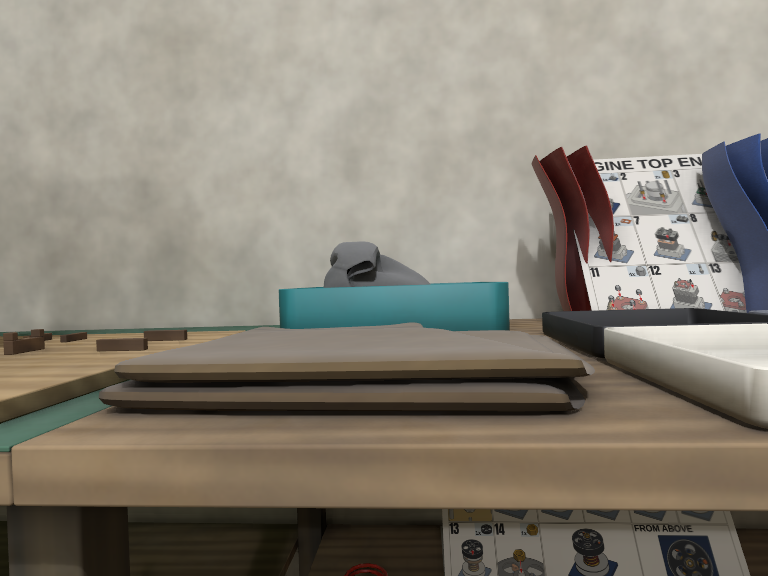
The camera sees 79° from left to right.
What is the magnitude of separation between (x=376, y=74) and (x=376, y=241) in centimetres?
31.3

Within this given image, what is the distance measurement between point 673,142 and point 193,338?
857 millimetres

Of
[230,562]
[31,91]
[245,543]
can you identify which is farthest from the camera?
[31,91]

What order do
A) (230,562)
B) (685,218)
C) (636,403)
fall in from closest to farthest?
(636,403)
(685,218)
(230,562)

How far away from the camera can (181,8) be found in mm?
897

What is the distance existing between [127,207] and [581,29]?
919 millimetres

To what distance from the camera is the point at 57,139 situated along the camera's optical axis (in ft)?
3.022

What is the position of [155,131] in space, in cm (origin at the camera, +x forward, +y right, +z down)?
(90.5, -44.6, -30.6)

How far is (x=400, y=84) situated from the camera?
0.865 m

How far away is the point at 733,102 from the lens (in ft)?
2.686

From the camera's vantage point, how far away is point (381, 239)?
34.34 inches

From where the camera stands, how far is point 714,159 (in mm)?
661

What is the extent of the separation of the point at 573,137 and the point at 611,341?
58.8 centimetres

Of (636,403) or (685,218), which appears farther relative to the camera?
(685,218)

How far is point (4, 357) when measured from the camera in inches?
17.56

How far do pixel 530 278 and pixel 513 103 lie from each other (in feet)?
1.058

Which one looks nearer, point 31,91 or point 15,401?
point 15,401

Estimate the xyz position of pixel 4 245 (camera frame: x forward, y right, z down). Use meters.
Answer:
(0.934, -0.765, -0.086)

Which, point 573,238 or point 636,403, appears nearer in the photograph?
point 636,403

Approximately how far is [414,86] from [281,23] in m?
0.283

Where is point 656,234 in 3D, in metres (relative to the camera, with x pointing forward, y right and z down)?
(0.682, 0.402, -0.079)

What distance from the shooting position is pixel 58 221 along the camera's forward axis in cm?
92.4

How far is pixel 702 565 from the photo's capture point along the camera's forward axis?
0.651 metres
